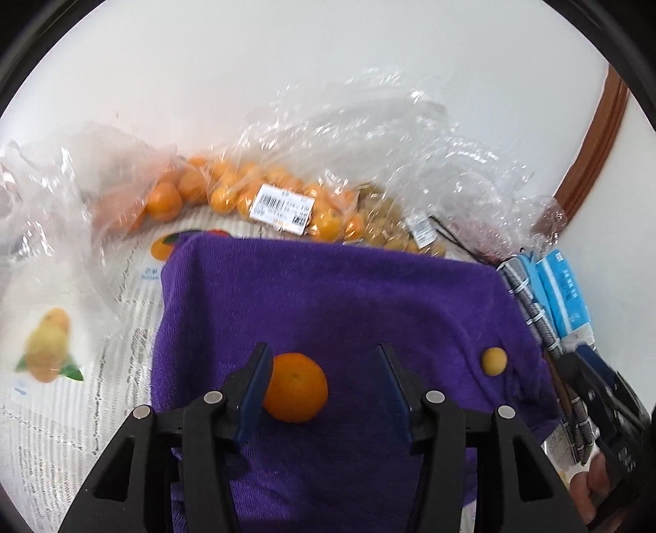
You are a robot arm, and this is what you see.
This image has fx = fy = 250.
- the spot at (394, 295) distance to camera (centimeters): 23
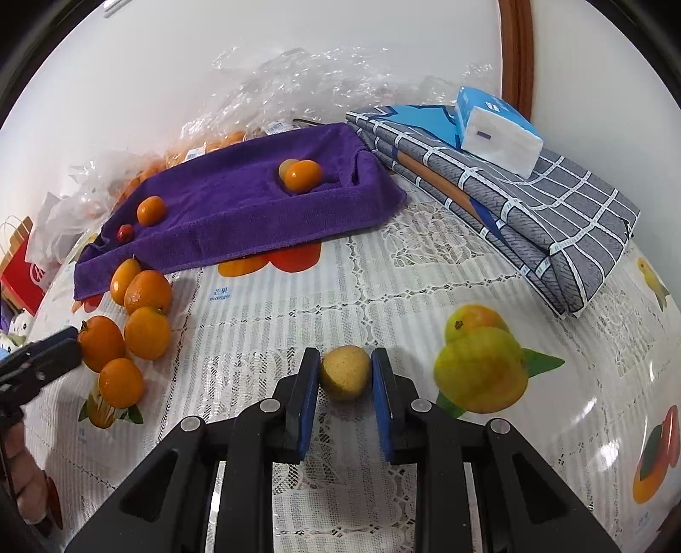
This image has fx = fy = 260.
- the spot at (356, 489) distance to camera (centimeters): 9
